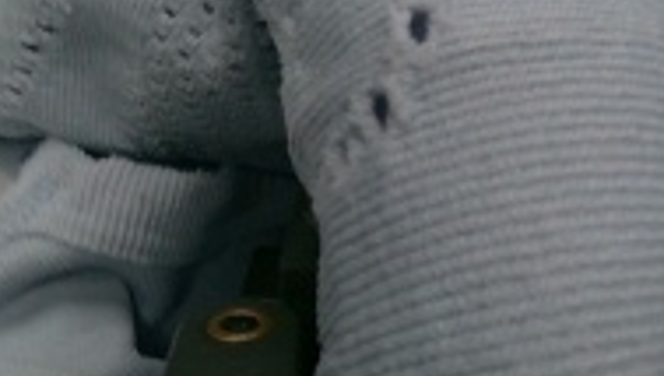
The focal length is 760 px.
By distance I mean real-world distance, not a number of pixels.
how far between pixel (138, 226) and pixel (588, 184)
Answer:
Approx. 6.1 cm.
closest to cam between pixel (588, 184) and pixel (33, 156)?
Answer:
Pixel (588, 184).
How much distance separates the camera from pixel (173, 184)?
Answer:
Approx. 10.1 cm.
Pixel (381, 107) and pixel (205, 314): distance?
Answer:
Approx. 3.0 cm.
Which is closer to the camera if you compare pixel (240, 173) and pixel (205, 314)?
Answer:
Pixel (205, 314).
I'd like the distance from the camera to pixel (138, 226).
Answer:
Approx. 10.2 cm.
What's the camera depth reading for pixel (381, 107)?
Answer:
Approx. 6.9 cm.
